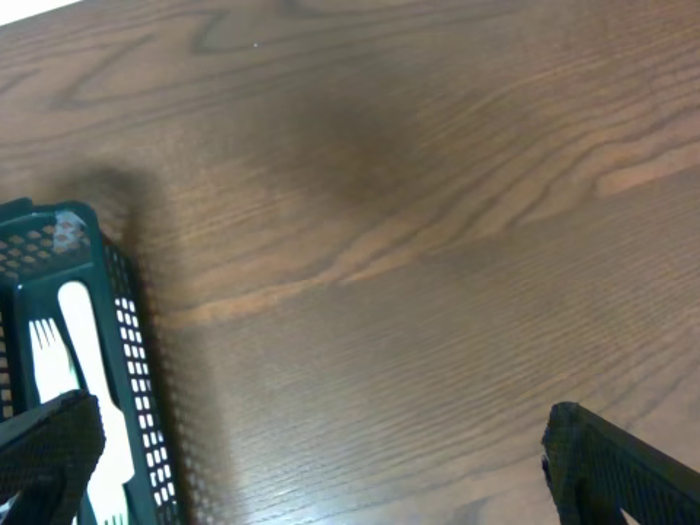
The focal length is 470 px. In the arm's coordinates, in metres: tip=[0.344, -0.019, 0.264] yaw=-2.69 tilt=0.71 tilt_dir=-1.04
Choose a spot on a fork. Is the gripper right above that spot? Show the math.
Fork: pixel (56, 378)
Going straight down, the gripper lands at: (343, 404)
Offset right in the picture ≈ -0.221 m
Offset up in the picture ≈ 0.016 m
Picture right, in the arm's axes = (cos(yaw), sin(yaw)) = (cos(-2.69), sin(-2.69)) = (-0.900, -0.436)
Picture up, in the arm's axes = (-sin(yaw), cos(yaw)) = (0.436, -0.900)
Move = offset right · picture right + offset up · picture up = -0.221 · (-0.900, -0.436) + 0.016 · (0.436, -0.900) = (0.206, 0.082) m
Target = tip + move = (0.344, -0.019) + (0.206, 0.082) = (0.550, 0.063) m
Length of the move = √(0.206² + 0.082²) = 0.222 m
Lined up (within 0.02 m)? 0.222 ≥ 0.02, so no
